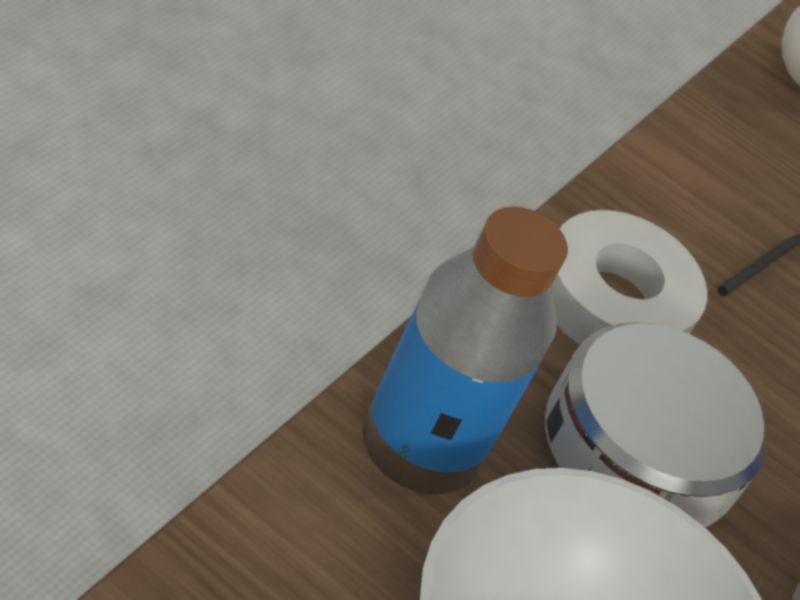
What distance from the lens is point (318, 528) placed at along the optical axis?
0.611 meters

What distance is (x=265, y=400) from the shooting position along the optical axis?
1733 millimetres

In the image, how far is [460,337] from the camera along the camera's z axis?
1.889 feet

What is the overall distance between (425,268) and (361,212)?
0.341 ft

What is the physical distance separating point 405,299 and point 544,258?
1323 mm

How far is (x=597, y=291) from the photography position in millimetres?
708

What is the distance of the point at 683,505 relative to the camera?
0.637m

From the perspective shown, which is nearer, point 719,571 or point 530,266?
point 530,266

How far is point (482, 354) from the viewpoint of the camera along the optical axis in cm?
57.6

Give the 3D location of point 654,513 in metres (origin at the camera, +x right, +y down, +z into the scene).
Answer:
(0.092, 0.077, 0.606)

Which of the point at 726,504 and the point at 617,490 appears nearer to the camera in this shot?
the point at 617,490

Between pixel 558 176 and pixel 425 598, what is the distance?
1.588 metres

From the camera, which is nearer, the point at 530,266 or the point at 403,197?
the point at 530,266

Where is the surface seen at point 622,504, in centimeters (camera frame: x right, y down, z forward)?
(8.1, 7.4, 60.8)

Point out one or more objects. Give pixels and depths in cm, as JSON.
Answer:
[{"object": "bottle", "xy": [467, 354], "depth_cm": 57.7}]

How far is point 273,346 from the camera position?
5.853 feet

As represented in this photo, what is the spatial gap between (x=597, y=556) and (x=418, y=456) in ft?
0.247

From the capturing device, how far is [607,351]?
0.663m
